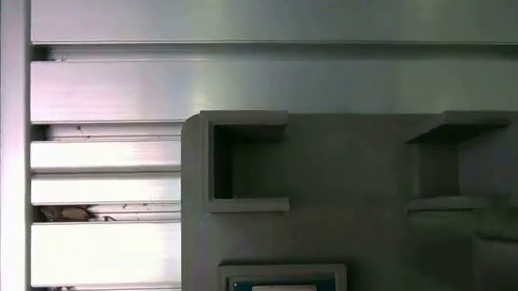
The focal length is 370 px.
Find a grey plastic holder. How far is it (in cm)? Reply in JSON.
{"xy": [468, 154], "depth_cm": 17.2}
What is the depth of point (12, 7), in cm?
18.2
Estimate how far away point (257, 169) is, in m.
0.178
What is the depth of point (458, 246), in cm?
18.1
